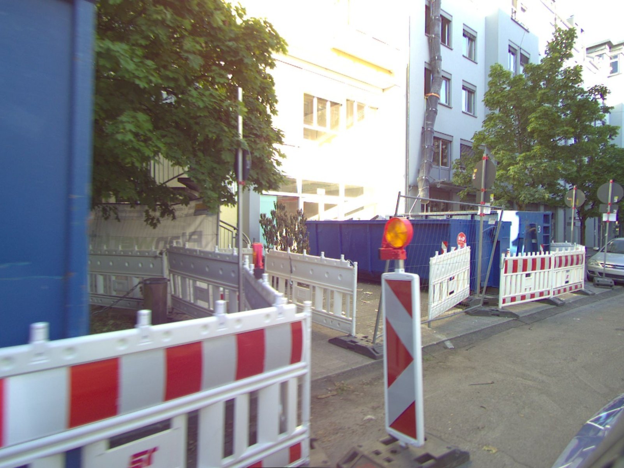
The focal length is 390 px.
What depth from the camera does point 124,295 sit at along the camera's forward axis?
6.43m

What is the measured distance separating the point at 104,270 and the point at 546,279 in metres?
8.85

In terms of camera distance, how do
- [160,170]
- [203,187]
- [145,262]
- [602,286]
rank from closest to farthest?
[203,187], [145,262], [160,170], [602,286]

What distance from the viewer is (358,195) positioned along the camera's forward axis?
18.7 m

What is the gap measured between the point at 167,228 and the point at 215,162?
1.95m

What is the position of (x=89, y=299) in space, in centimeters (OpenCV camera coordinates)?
(-405, 115, 682)

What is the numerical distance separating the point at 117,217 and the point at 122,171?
1913 mm

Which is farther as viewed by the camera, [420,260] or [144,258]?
[420,260]

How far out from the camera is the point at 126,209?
6828 mm

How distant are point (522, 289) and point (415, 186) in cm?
1042

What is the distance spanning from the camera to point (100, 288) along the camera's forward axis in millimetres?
6697

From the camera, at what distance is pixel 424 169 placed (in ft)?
56.4

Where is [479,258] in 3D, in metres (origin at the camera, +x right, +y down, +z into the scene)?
(3.91, 0.55, 9.34)

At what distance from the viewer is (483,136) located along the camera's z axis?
15.6 m

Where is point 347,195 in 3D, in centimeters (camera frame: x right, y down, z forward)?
(146, -153, 1639)

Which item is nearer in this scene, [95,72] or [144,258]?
[95,72]

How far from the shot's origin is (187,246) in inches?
238

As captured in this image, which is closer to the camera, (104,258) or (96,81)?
(96,81)

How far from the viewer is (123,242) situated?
6.81m

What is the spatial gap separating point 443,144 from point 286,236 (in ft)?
52.9

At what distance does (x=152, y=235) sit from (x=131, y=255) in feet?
1.53

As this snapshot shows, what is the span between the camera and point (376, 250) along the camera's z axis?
10.8 m

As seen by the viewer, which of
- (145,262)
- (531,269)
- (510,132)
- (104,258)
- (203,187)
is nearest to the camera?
(203,187)
